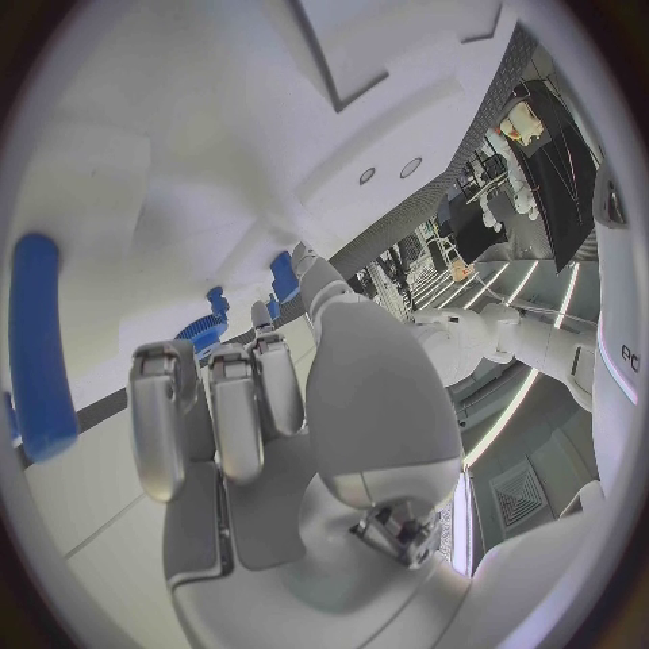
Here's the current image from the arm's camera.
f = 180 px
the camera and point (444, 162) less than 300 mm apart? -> Yes
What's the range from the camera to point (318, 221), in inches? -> Point (318, 221) sits about 5.2 in away.
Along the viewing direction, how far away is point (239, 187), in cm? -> The camera is 6.5 cm from point (239, 187).
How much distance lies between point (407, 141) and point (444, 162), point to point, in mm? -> It comes to 109 mm.
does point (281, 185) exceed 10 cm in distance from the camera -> No
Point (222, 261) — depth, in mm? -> I'd say 105 mm.
